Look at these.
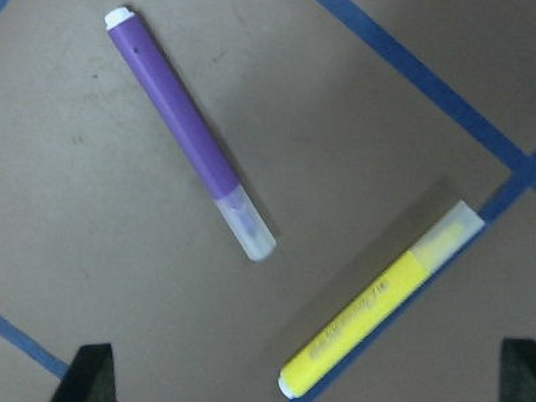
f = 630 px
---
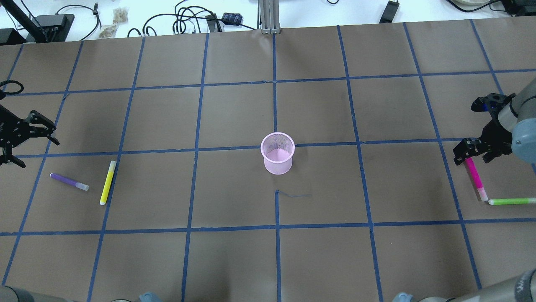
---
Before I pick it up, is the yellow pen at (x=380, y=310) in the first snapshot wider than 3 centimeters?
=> no
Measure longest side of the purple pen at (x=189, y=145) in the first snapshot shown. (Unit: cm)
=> 13.7 centimeters
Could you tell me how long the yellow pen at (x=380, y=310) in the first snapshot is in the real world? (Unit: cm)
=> 13.2 centimeters
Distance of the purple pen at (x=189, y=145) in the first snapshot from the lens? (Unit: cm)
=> 29.4 centimeters
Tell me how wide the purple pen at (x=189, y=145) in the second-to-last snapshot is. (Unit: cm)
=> 1.6 centimeters
